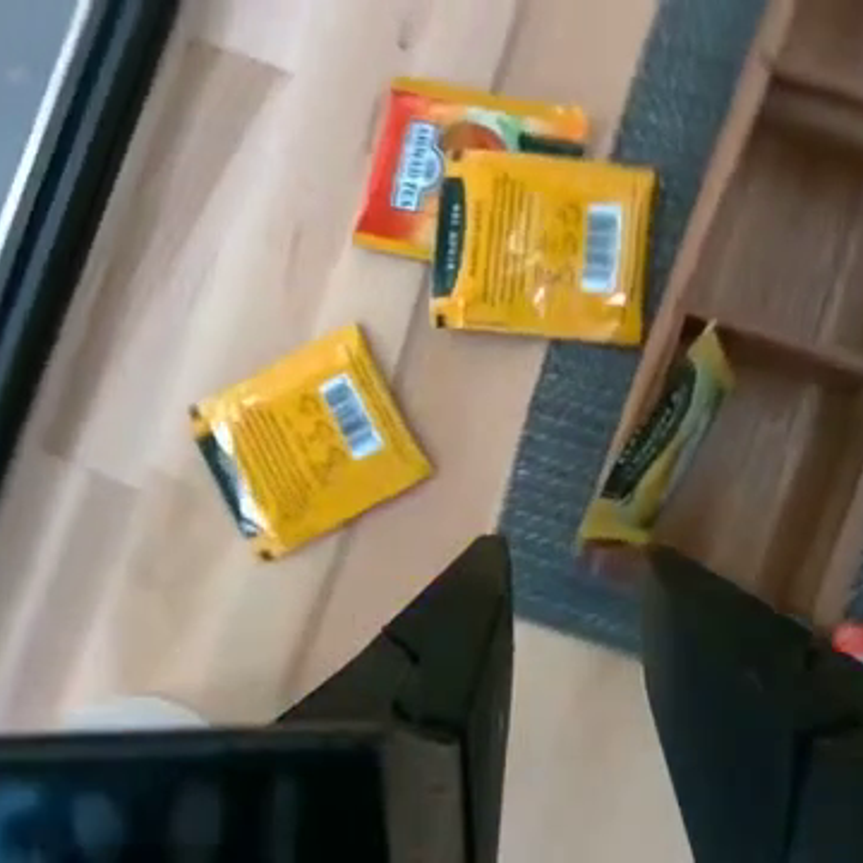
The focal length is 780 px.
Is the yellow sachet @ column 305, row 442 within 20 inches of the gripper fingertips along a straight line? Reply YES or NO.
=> YES.
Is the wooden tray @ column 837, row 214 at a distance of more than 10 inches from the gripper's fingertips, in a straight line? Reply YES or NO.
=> NO.
